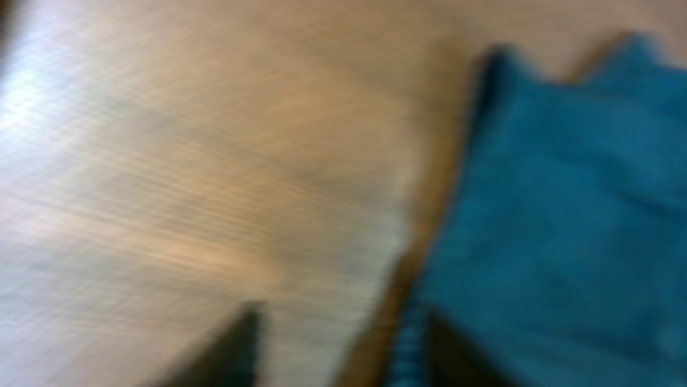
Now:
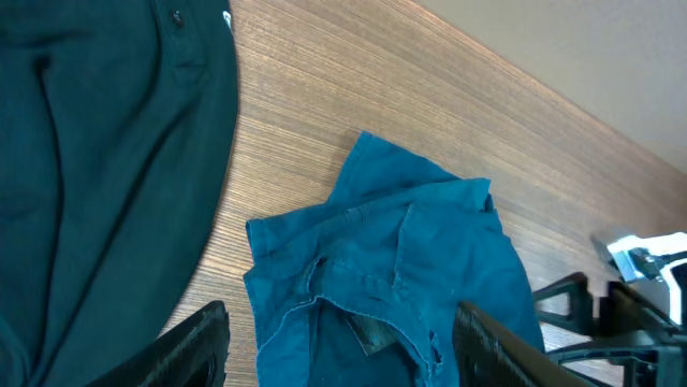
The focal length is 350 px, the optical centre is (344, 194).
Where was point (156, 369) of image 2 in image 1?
on the gripper
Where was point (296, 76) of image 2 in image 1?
out of view
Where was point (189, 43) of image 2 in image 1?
out of view
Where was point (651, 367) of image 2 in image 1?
out of view
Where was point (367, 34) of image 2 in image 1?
out of view
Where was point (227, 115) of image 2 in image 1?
out of view
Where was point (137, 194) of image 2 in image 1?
out of view
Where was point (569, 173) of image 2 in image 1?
out of view
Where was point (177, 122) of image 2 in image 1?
out of view
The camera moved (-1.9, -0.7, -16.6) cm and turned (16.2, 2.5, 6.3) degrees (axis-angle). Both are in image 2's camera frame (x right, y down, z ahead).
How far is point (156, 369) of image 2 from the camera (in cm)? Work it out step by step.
In image 1: it moves with the camera, so can't triangulate
Depth ≈ 6.0 cm
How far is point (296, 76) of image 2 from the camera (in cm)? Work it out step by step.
In image 1: out of view, so can't triangulate
Depth ≈ 33.5 cm
